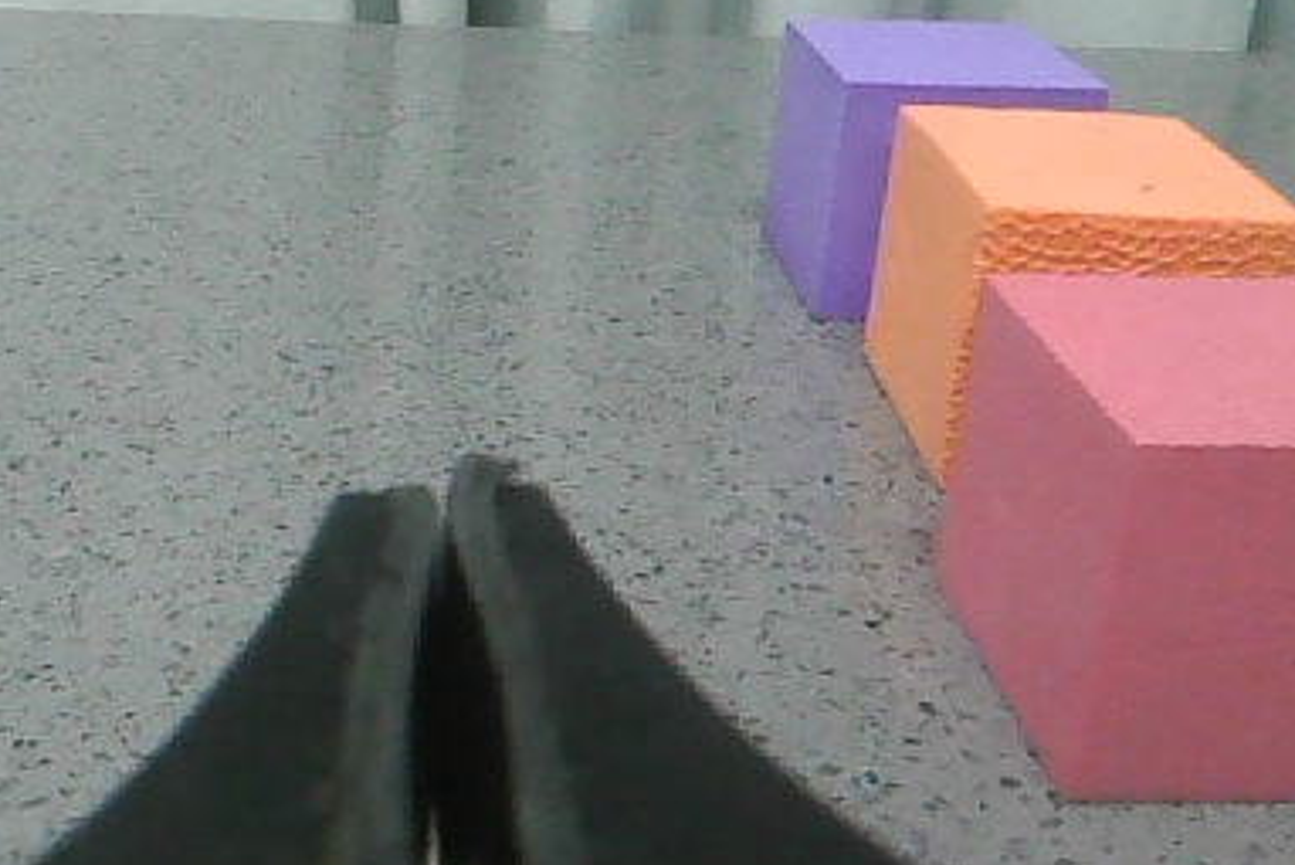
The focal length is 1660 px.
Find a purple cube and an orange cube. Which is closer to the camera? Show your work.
Purple cube: at (849, 79), depth ≈ 38.1 cm
Orange cube: at (998, 191), depth ≈ 31.0 cm
Depths: 31.0 < 38.1
Closer to the camera: orange cube
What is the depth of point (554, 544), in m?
0.108
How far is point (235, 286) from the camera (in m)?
0.403
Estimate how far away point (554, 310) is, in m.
0.398
